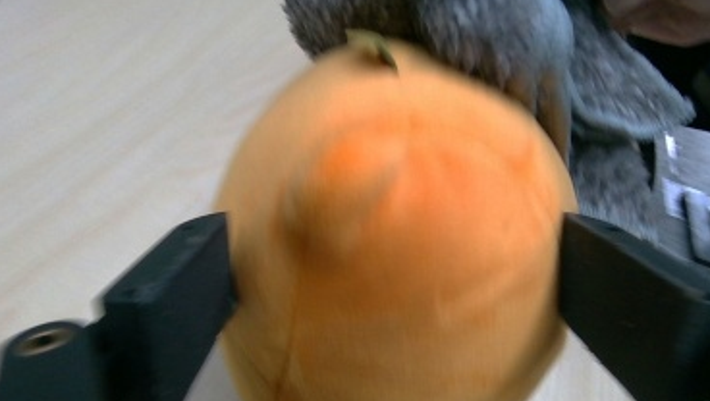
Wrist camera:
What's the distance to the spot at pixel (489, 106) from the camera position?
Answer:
Estimated at 9.2 centimetres.
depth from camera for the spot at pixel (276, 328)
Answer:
8.5 centimetres from the camera.
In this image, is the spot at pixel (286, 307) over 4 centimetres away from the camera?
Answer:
yes
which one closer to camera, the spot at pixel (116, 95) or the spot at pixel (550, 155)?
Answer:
The closer one is the spot at pixel (550, 155).
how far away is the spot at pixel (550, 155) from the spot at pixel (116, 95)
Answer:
I get 26.5 centimetres.
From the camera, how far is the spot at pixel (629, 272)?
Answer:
The spot at pixel (629, 272) sits about 7.4 centimetres away.
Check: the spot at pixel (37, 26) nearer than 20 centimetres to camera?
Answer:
no
